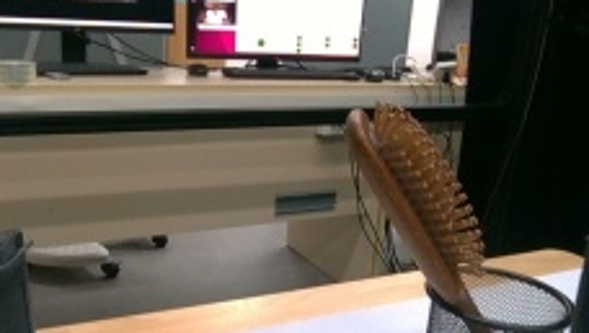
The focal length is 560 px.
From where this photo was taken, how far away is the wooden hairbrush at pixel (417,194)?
0.32 meters
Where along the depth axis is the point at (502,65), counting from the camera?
1.56 meters
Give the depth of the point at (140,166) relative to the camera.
1.47 meters
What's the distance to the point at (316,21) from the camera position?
1.93 meters
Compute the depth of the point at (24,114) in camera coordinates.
1.01 meters
